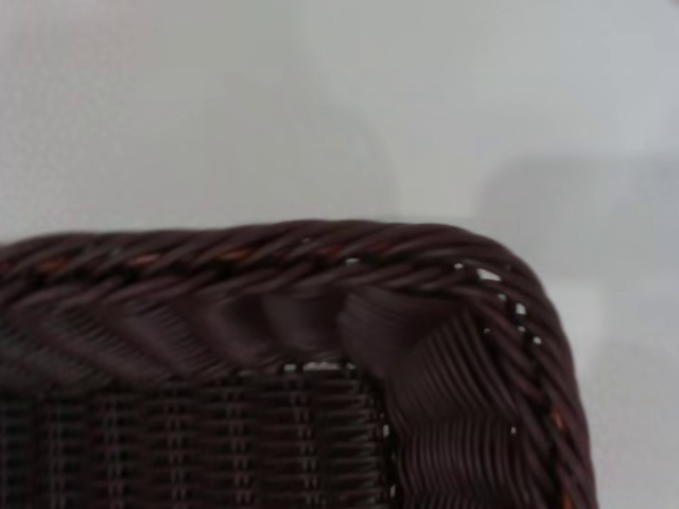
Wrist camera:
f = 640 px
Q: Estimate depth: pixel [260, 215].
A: 24.6 cm
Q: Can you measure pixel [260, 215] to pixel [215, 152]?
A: 3.0 cm
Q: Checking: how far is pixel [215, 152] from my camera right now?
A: 24.9 cm
